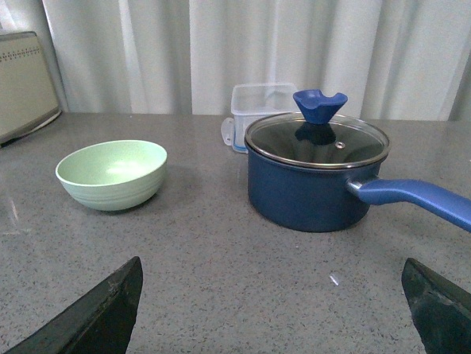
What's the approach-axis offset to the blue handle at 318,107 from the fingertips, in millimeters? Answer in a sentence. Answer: The fingertips would draw level with the blue handle at 318,107 after a forward move of 266 mm.
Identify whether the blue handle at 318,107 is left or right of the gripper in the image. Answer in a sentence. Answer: Compared with the jaws, the blue handle at 318,107 is off to the right.
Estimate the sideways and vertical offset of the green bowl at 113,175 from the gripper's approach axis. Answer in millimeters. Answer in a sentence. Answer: To center the green bowl at 113,175 on the tool axis, the gripper moves 192 mm to the left and 135 mm down.
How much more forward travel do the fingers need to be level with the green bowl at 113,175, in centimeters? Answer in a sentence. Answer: Only counting the approach direction, the green bowl at 113,175 is forward of the fingertip plane by 33.2 cm.
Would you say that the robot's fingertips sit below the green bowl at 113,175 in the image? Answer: Yes.
